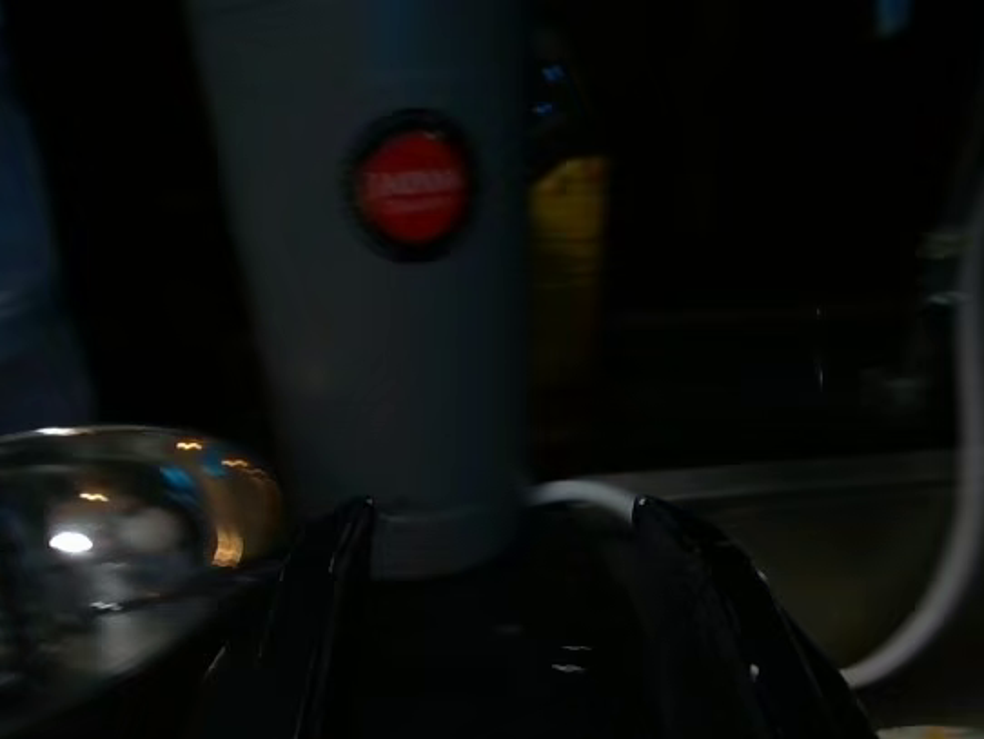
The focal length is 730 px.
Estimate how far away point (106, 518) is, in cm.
25.0
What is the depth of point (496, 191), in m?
0.258
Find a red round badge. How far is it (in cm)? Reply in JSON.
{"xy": [413, 186], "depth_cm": 24.3}
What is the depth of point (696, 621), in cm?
8.3
